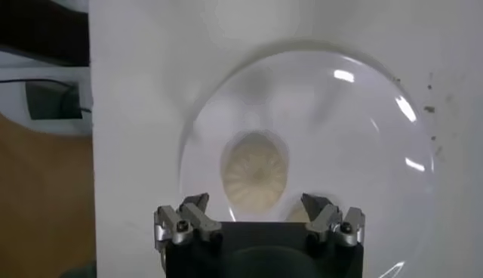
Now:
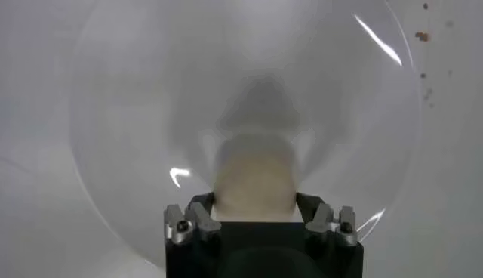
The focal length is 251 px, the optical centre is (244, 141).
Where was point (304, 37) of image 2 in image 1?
[341, 118]
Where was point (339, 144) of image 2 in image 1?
[373, 195]
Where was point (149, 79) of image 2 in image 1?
[231, 157]
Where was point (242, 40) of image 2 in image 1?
[296, 123]
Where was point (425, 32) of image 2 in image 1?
[431, 106]
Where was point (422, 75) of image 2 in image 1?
[431, 138]
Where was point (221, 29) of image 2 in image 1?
[281, 117]
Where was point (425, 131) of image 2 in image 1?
[439, 180]
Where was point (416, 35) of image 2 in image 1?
[424, 108]
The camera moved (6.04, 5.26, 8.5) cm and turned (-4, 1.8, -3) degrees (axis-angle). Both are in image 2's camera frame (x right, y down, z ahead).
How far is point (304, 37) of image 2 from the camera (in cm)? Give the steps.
In image 1: (341, 118)
Lens distortion: small
With the camera's turn undone = (341, 118) rotated by (4, -1.8, 3) degrees = (334, 105)
Parallax in y = 105 - 37 = 68 px
Pixels from centre = 105 - 141 = -36 px
Depth = (focal length * move down - pixels from centre * move ahead) / parallax = (251 * 5.26 - (-36) * 8.5) / 68 = (1320.26 - (-306)) / 68 = 1626.26 / 68 = 23.9 cm
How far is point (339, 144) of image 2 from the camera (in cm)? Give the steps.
In image 1: (373, 195)
Lens distortion: small
With the camera's turn undone = (373, 195) rotated by (4, -1.8, 3) degrees = (359, 182)
Parallax in y = 182 - 144 = 38 px
Pixels from centre = 182 - 141 = 41 px
Depth = (focal length * move down - pixels from centre * move ahead) / parallax = (251 * 5.26 - 41 * 8.5) / 38 = (1320.26 - 348.5) / 38 = 971.76 / 38 = 25.6 cm
